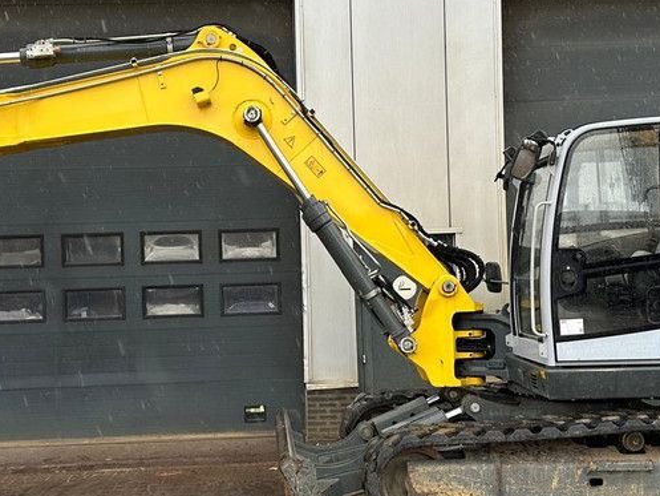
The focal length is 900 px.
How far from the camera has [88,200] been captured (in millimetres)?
9275

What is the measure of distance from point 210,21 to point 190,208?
1.98 m

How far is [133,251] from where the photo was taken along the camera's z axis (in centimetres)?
927

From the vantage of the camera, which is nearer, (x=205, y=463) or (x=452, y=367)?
(x=452, y=367)

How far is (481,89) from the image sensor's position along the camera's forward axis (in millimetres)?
8977

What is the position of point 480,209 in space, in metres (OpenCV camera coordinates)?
(1.47, -0.37, 8.91)

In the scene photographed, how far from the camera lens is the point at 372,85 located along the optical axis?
8.91 metres

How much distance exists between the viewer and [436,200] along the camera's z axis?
888 cm

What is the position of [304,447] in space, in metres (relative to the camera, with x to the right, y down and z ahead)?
(-0.17, 1.33, 5.98)

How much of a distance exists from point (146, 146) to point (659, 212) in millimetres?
5506

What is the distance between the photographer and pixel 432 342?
5896 millimetres

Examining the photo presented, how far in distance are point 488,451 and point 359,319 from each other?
124 inches

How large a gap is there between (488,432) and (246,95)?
2.61 meters

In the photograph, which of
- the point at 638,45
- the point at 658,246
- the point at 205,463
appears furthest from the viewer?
the point at 638,45

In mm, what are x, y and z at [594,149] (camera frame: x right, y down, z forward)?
(1604, -595, 5554)

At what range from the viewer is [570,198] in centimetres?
555

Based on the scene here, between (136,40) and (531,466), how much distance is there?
366cm

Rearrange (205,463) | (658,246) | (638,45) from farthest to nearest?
(638,45), (205,463), (658,246)

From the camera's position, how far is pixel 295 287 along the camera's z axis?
937cm

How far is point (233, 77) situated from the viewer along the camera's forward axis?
19.3 feet

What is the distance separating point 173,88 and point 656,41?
19.3 ft

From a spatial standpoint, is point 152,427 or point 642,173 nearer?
point 642,173
